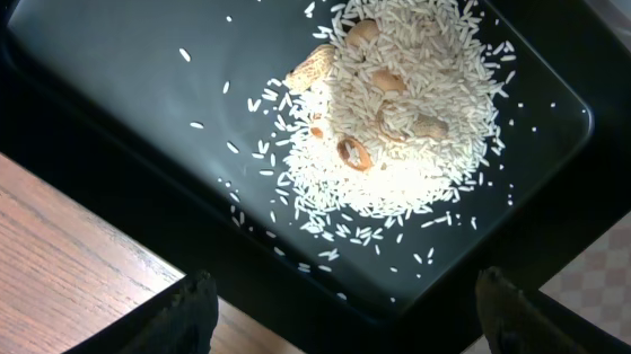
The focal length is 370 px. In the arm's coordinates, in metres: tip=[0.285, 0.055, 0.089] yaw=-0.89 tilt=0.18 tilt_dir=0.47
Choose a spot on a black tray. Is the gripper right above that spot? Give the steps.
Black tray: at (102, 162)
Where the gripper would land: (336, 174)
Error right in the image ≈ -0.110 m
Error up in the image ≈ 0.008 m
Image right, in the arm's axes = (cos(yaw), sin(yaw)) = (cos(-0.89), sin(-0.89)) = (0.629, -0.777)
Image up, in the arm's axes = (-sin(yaw), cos(yaw)) = (0.777, 0.629)
Move = error right * image right + error up * image up = -0.110 * (0.629, -0.777) + 0.008 * (0.777, 0.629) = (-0.063, 0.091) m
Goal = tip + move = (0.285, 0.055) + (-0.063, 0.091) = (0.222, 0.146) m
Distance to move = sqrt((-0.063)^2 + 0.091^2) = 0.111 m
Lined up (within 0.02 m)? 0.111 >= 0.02, so no
